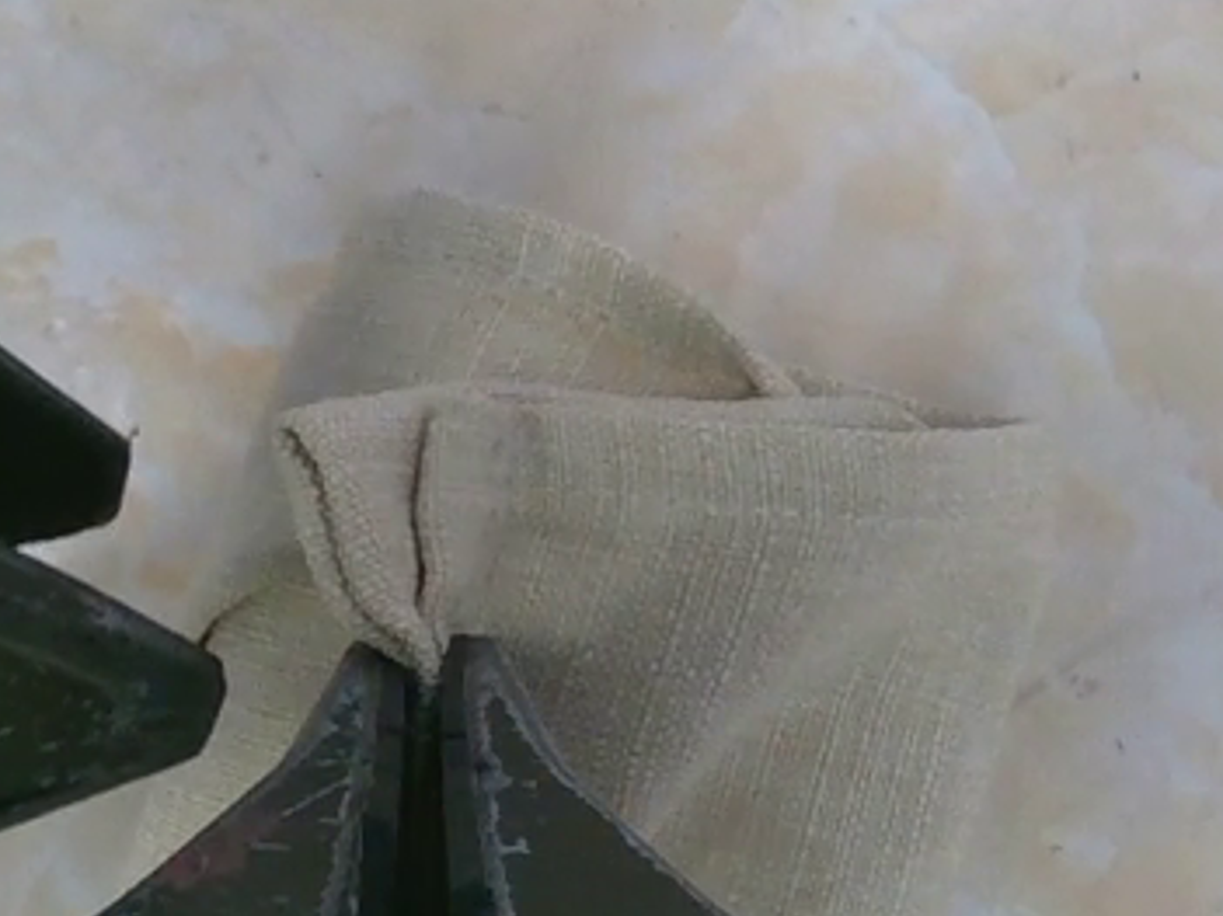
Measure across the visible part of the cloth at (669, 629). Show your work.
Actual size ≈ 9.3 cm
Endpoints: (249, 510), (1000, 724)
Size in the image = √((1000 − 249)² + (724 − 510)²) = 781 px
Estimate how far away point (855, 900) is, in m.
0.161
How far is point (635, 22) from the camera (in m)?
0.203
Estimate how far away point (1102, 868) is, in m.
0.173
